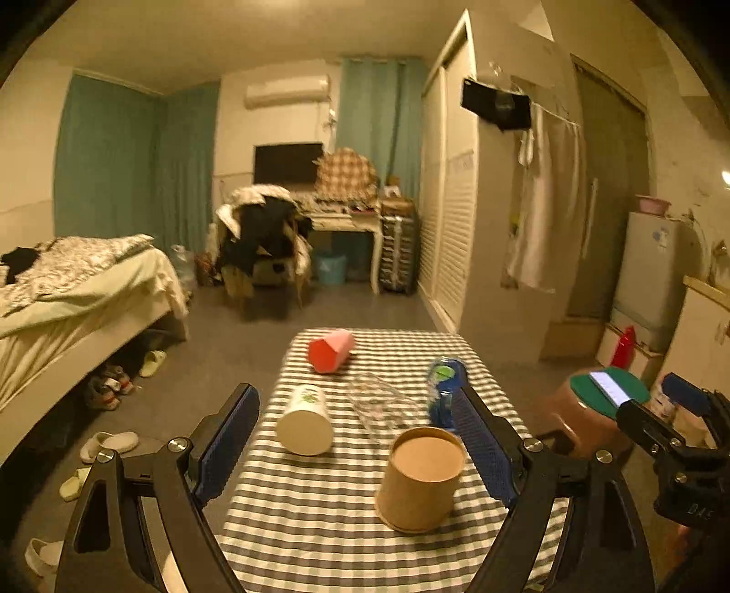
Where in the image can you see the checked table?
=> (319, 524)
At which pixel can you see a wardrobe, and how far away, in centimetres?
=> (456, 191), 161.0 centimetres
